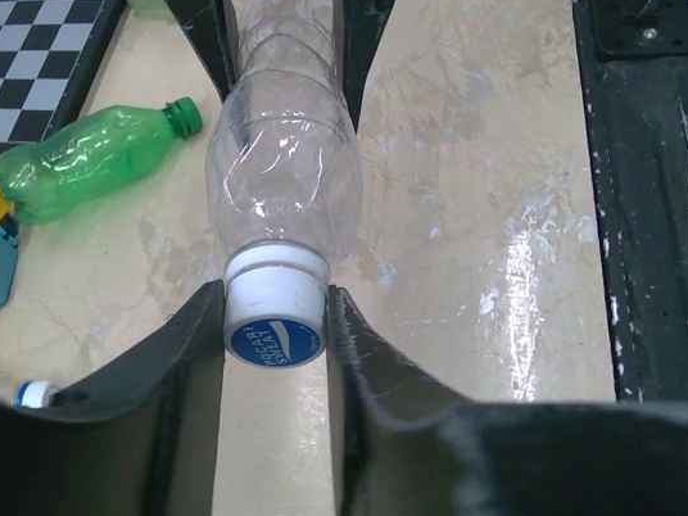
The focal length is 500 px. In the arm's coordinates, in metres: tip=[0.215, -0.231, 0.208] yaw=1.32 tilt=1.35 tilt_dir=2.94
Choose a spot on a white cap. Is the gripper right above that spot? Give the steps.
White cap: at (276, 280)
Where the gripper would land: (275, 299)
Offset right in the picture ~ 0.004 m
Offset up in the picture ~ 0.000 m
Picture right, in the arm's axes = (cos(yaw), sin(yaw)) = (cos(1.32), sin(1.32)) = (0.248, 0.969)
Picture up, in the arm's axes = (-sin(yaw), cos(yaw)) = (-0.969, 0.248)
Move = offset right * picture right + offset up * picture up = 0.004 * (0.248, 0.969) + 0.000 * (-0.969, 0.248) = (0.001, 0.004) m
New position = tip + move = (0.215, -0.231) + (0.001, 0.004) = (0.216, -0.227) m
Distance to move = sqrt(0.001**2 + 0.004**2) = 0.004 m
Lined up (within 0.02 m)? 0.004 < 0.02, so yes
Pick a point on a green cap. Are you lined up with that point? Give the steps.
Green cap: at (182, 113)
Where the gripper would land: (275, 299)
Offset right in the picture ~ -0.124 m
Offset up in the picture ~ 0.220 m
Picture right, in the arm's axes = (cos(yaw), sin(yaw)) = (cos(1.32), sin(1.32)) = (0.248, 0.969)
Picture up, in the arm's axes = (-sin(yaw), cos(yaw)) = (-0.969, 0.248)
Move = offset right * picture right + offset up * picture up = -0.124 * (0.248, 0.969) + 0.220 * (-0.969, 0.248) = (-0.244, -0.066) m
New position = tip + move = (0.215, -0.231) + (-0.244, -0.066) = (-0.029, -0.297) m
Distance to move = sqrt((-0.244)**2 + (-0.066)**2) = 0.253 m
Lined up (within 0.02 m)? 0.253 >= 0.02, so no
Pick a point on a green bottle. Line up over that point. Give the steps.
Green bottle: at (117, 145)
Where the gripper would land: (275, 299)
Offset right in the picture ~ -0.167 m
Offset up in the picture ~ 0.183 m
Picture right, in the arm's axes = (cos(yaw), sin(yaw)) = (cos(1.32), sin(1.32)) = (0.248, 0.969)
Picture up, in the arm's axes = (-sin(yaw), cos(yaw)) = (-0.969, 0.248)
Move = offset right * picture right + offset up * picture up = -0.167 * (0.248, 0.969) + 0.183 * (-0.969, 0.248) = (-0.219, -0.116) m
New position = tip + move = (0.215, -0.231) + (-0.219, -0.116) = (-0.004, -0.347) m
Distance to move = sqrt((-0.219)**2 + (-0.116)**2) = 0.248 m
Lined up before the move (within 0.02 m)? 0.248 >= 0.02, so no
